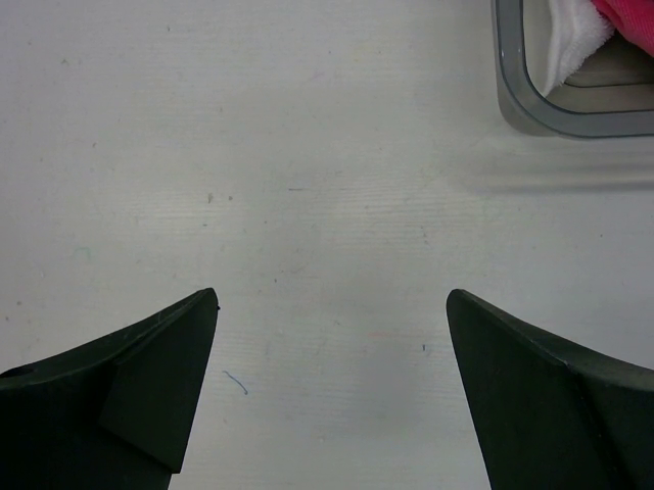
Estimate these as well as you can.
Lateral offset, tool tip to the pink towel seen at x=632, y=15, in centimeters? A rough figure will do. Reply in plain English. Answer: Just about 17 cm to the right.
Compute the depth of the pink towel seen at x=632, y=15 in camera coordinates. In centimeters, please. A rough figure will do. Reply in plain English. Answer: Depth: 22 cm.
